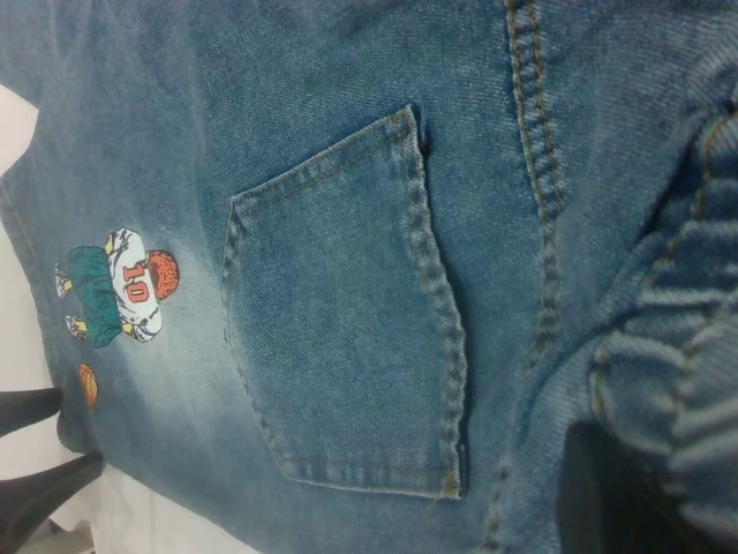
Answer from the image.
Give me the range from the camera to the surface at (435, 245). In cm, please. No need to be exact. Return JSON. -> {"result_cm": 22}
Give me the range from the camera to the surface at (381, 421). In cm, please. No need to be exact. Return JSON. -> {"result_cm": 25}
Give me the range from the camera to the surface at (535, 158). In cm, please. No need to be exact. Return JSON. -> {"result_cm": 18}
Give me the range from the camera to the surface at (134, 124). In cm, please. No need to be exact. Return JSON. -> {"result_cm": 34}
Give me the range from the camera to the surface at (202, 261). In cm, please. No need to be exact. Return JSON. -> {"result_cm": 32}
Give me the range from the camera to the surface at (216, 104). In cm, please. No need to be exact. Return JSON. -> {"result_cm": 29}
